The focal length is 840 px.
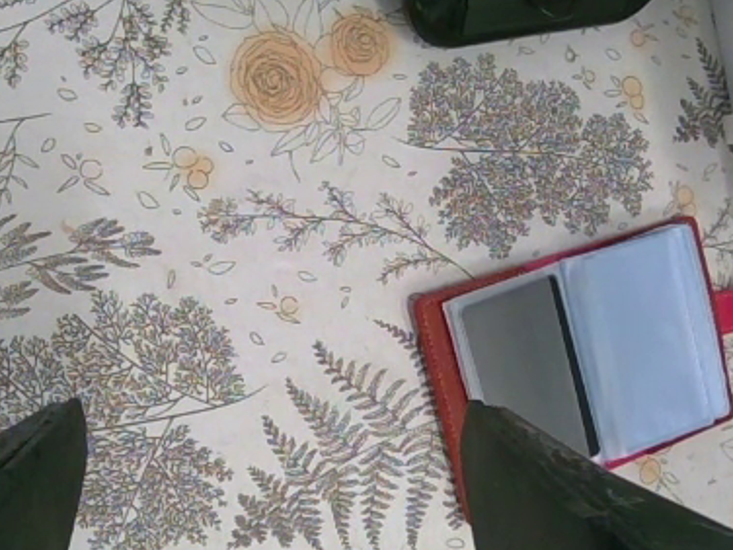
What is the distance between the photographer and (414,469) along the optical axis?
1.187 feet

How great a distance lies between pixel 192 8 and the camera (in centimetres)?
33.3

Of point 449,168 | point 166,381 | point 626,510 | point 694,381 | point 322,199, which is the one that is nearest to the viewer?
point 626,510

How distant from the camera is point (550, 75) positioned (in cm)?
40.1

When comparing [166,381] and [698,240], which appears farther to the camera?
[698,240]

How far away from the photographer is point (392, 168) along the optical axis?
0.365 metres

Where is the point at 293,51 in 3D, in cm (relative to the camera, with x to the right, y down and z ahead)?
(-3.1, -9.2, 35.0)

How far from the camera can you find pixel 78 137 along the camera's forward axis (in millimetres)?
312

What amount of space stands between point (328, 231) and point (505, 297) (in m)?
0.085

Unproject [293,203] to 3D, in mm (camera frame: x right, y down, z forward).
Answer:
(-31, -29, 345)

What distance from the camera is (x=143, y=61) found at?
12.75 inches

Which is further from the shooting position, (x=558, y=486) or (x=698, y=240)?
(x=698, y=240)

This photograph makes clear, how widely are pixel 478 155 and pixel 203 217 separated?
129 mm

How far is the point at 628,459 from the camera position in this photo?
401 millimetres

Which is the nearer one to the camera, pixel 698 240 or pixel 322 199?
pixel 322 199

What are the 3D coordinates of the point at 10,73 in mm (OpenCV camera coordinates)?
(-132, -75, 303)

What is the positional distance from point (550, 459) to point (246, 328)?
0.233 m

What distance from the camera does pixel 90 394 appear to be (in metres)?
0.309

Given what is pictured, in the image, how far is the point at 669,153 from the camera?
426 mm

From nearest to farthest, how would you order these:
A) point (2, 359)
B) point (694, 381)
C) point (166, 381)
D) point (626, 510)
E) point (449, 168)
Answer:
point (626, 510), point (2, 359), point (166, 381), point (449, 168), point (694, 381)

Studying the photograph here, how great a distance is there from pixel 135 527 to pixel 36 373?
0.232 feet

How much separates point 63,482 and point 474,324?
10.13 inches
